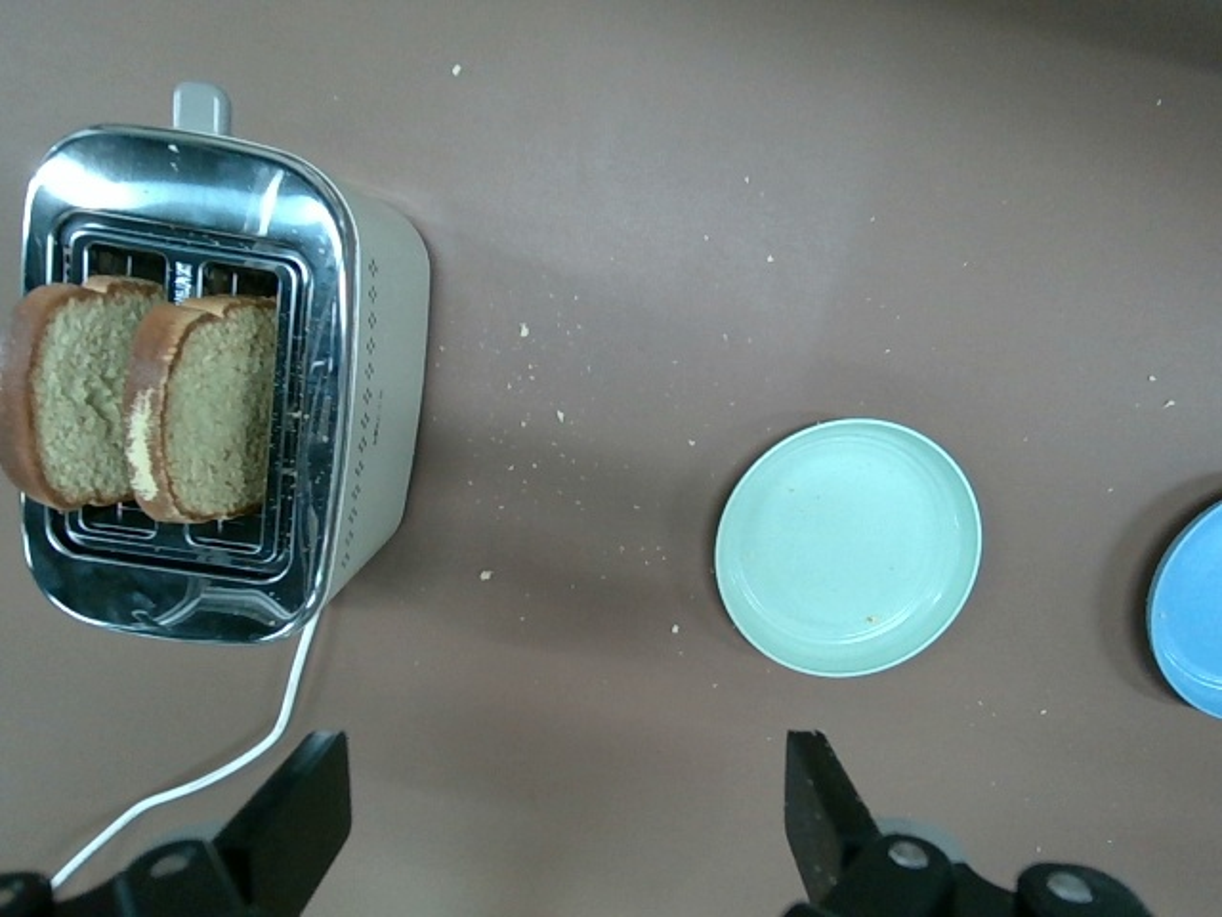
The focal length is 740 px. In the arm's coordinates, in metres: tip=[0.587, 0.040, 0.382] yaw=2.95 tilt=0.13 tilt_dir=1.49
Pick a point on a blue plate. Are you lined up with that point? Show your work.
Blue plate: pixel (850, 526)
Going straight down, the gripper lands at: (595, 435)
Gap right in the image ≈ 0.192 m
Gap up in the image ≈ -0.073 m
Image right, in the arm's axes = (cos(yaw), sin(yaw)) = (cos(2.95), sin(2.95)) = (-0.982, 0.190)
Image up, in the arm's axes = (-sin(yaw), cos(yaw)) = (-0.190, -0.982)
Move = gap right × image right + gap up × image up = 0.192 × (-0.982, 0.190) + (-0.073) × (-0.190, -0.982) = (-0.175, 0.108) m
New position = tip + move = (0.587, 0.040) + (-0.175, 0.108) = (0.412, 0.148) m
Length of the move = √((-0.175)² + 0.108²) = 0.206 m
Lined up (within 0.02 m)? 0.206 ≥ 0.02, so no
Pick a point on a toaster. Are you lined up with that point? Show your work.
Toaster: pixel (201, 211)
Going straight down, the gripper lands at: (595, 435)
Gap right in the image ≈ -0.173 m
Gap up in the image ≈ 0.140 m
Image right, in the arm's axes = (cos(yaw), sin(yaw)) = (cos(2.95), sin(2.95)) = (-0.982, 0.190)
Image up, in the arm's axes = (-sin(yaw), cos(yaw)) = (-0.190, -0.982)
Move = gap right × image right + gap up × image up = -0.173 × (-0.982, 0.190) + 0.140 × (-0.190, -0.982) = (0.143, -0.170) m
New position = tip + move = (0.587, 0.040) + (0.143, -0.170) = (0.730, -0.130) m
Length of the move = √(0.143² + (-0.170)²) = 0.222 m
Lined up (within 0.02 m)? 0.222 ≥ 0.02, so no
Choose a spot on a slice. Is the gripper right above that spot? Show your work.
Slice: pixel (201, 373)
Going straight down, the gripper lands at: (595, 435)
Gap right in the image ≈ -0.170 m
Gap up in the image ≈ 0.069 m
Image right, in the arm's axes = (cos(yaw), sin(yaw)) = (cos(2.95), sin(2.95)) = (-0.982, 0.190)
Image up, in the arm's axes = (-sin(yaw), cos(yaw)) = (-0.190, -0.982)
Move = gap right × image right + gap up × image up = -0.170 × (-0.982, 0.190) + 0.069 × (-0.190, -0.982) = (0.154, -0.100) m
New position = tip + move = (0.587, 0.040) + (0.154, -0.100) = (0.741, -0.060) m
Length of the move = √(0.154² + (-0.100)²) = 0.184 m
Lined up (within 0.02 m)? 0.184 ≥ 0.02, so no
